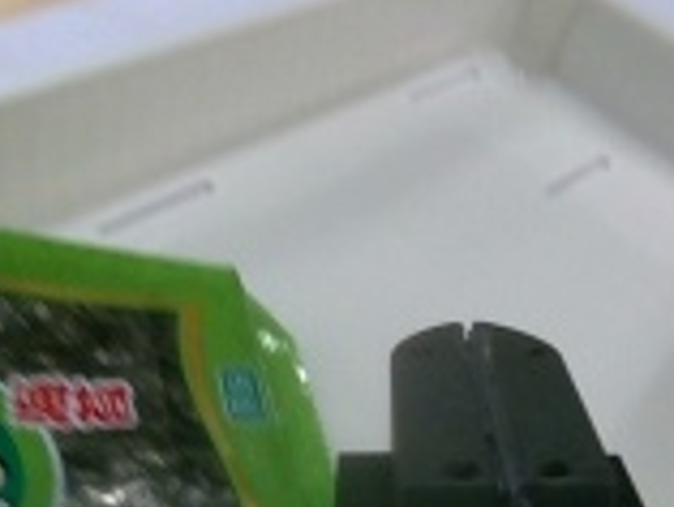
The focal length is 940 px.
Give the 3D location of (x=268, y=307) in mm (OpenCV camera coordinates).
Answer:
(-16, 13, 225)

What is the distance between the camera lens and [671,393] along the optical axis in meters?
0.229

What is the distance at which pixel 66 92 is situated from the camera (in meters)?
0.217

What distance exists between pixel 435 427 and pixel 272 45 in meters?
0.187

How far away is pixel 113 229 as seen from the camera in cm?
23.3

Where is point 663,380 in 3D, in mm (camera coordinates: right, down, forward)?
(83, 32, 232)

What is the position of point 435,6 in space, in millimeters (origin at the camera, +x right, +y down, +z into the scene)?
(32, -77, 303)

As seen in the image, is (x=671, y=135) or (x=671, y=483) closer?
(x=671, y=483)

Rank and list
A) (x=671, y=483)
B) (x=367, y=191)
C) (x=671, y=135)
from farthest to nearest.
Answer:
(x=671, y=135) → (x=367, y=191) → (x=671, y=483)

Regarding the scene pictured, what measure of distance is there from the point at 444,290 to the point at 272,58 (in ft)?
0.261

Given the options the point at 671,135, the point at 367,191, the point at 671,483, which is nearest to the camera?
the point at 671,483

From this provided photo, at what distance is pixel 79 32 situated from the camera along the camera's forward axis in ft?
0.972

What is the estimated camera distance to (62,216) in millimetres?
231

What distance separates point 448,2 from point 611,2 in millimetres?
52

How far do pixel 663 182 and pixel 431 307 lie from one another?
0.352ft

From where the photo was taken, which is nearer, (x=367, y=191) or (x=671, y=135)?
(x=367, y=191)

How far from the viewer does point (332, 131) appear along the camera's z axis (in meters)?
0.281

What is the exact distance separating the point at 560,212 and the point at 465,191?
0.095 feet

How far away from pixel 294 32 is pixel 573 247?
98 millimetres

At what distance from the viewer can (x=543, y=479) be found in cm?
7.8

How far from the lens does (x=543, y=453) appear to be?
8.2 cm

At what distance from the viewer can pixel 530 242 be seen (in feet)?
0.858
